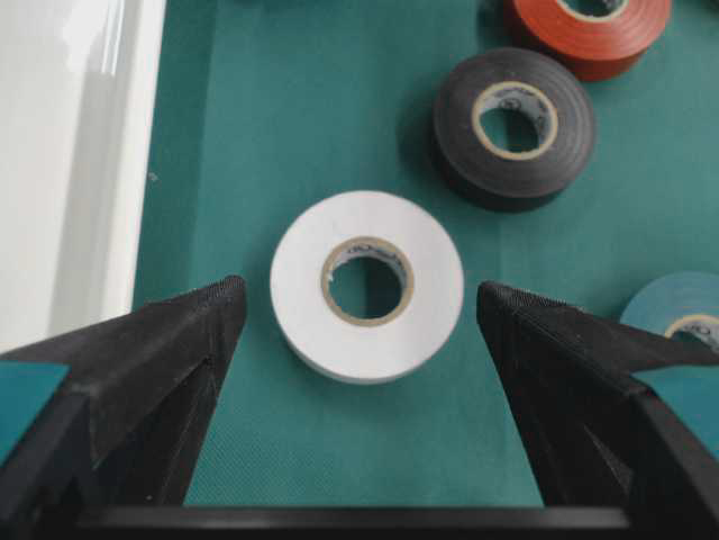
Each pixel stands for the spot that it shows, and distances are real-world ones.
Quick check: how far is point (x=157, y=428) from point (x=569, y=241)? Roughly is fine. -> 0.22 m
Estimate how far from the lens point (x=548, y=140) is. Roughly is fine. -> 0.30 m
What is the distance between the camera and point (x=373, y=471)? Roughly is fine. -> 0.27 m
